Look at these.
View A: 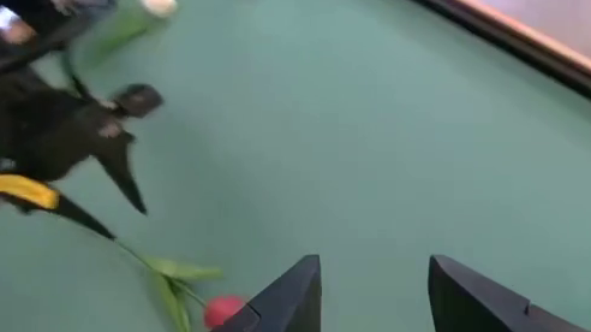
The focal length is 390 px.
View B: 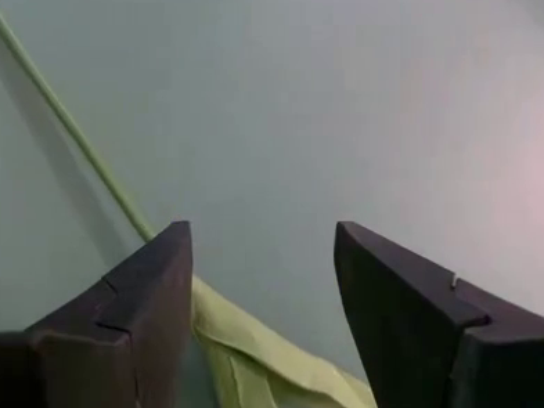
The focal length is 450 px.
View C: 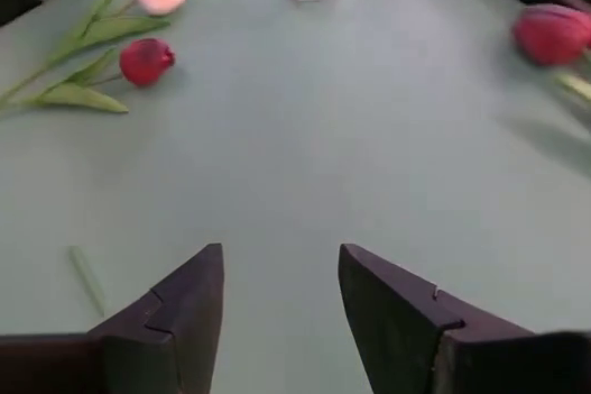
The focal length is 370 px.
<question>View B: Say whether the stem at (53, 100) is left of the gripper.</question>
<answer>yes</answer>
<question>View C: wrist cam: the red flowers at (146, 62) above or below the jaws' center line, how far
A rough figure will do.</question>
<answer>up 5 cm</answer>
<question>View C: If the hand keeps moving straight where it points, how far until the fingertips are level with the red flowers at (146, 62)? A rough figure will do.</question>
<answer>around 23 cm</answer>
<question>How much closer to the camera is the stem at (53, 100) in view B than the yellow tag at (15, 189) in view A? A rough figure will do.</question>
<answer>13 cm</answer>
